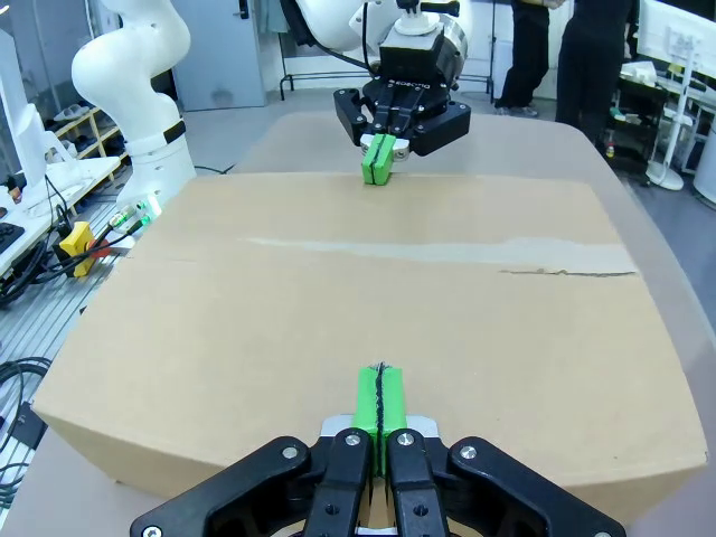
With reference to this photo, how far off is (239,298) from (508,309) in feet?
0.454

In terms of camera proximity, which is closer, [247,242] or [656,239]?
[247,242]

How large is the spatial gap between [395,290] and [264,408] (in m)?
0.088

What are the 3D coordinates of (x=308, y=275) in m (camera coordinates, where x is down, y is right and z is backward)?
(-0.002, -0.028, -0.218)

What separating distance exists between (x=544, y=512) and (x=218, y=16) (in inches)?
159.39

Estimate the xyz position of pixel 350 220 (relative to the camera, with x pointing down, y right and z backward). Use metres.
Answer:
(-0.038, -0.006, -0.267)

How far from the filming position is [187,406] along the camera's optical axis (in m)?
0.161

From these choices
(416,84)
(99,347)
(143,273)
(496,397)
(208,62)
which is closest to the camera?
(496,397)

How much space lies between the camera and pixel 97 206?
847 mm

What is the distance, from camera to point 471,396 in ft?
0.513

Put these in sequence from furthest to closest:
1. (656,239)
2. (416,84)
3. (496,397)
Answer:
(656,239), (416,84), (496,397)

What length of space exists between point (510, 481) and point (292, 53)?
4262 millimetres

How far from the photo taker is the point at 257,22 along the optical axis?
313.8 centimetres

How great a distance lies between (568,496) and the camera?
0.071 meters

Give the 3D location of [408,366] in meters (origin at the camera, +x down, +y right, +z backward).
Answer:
(0.038, 0.021, -0.171)

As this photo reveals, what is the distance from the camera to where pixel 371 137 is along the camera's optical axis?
31.0 centimetres

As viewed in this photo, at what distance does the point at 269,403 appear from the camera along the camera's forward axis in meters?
0.161

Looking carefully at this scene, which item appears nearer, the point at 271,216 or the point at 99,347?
the point at 99,347

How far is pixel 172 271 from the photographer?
0.232m

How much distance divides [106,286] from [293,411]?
0.517ft

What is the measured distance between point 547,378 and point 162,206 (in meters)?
0.699

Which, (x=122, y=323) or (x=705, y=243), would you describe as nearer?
(x=122, y=323)

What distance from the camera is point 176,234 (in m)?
0.267
